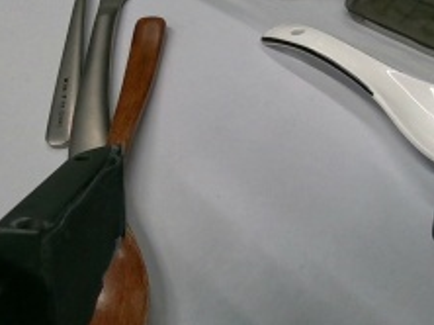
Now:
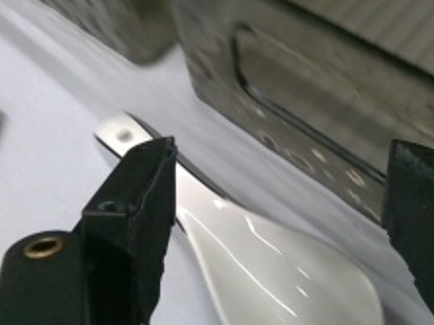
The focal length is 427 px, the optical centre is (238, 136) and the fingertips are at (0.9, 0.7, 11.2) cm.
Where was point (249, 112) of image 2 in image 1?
[415, 7]
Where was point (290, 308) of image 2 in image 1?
out of view
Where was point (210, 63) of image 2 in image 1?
out of view
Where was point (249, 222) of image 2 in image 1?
[433, 91]
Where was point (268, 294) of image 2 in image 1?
out of view
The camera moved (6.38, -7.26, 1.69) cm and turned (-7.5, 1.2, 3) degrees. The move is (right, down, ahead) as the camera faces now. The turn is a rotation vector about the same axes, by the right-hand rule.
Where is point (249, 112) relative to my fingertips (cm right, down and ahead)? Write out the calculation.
In image 1: (415, 7)
Lens distortion: small
With the camera's turn undone = (415, 7) rotated by (7.5, -1.2, -3) degrees = (405, -65)
Shift in y = -65 - 112 = -177 px
Pixels from centre = -65 - 136 = -201 px
Depth = (focal length × move down - pixels from centre × move ahead) / shift = (427 × (-7.26) - (-201) × 1.69) / (-177) = (-3100.02 - (-339.69)) / (-177) = -2760.33 / (-177) = 15.6 cm
Right of the camera = (x - centre x) × depth / focal length = (249 - 238) × 15.6 / 427 = 0.4 cm
Down from the camera = (y - centre y) × depth / focal length = (112 - 136) × 15.6 / 427 = -0.9 cm
Offset = (right, down, depth) - fingertips = (0.4, -0.9, 15.6) - (0.9, 0.7, 11.2) = (-0.5, -1.6, 4.4) cm
Is that point where the fingertips would close? no
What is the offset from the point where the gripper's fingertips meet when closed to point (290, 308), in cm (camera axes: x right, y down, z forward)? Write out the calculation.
In image 1: out of view, so can't triangulate
Estimated depth ≈ 12.7 cm
Right of the camera = (x - centre x) × depth / focal length = (290 - 238) × 12.7 / 427 = 1.5 cm
Down from the camera = (y - centre y) × depth / focal length = (308 - 136) × 12.7 / 427 = 5.1 cm
Offset = (right, down, depth) - fingertips = (1.5, 5.1, 12.7) - (0.9, 0.7, 11.2) = (0.6, 4.4, 1.5) cm
Is that point where the fingertips would close? no
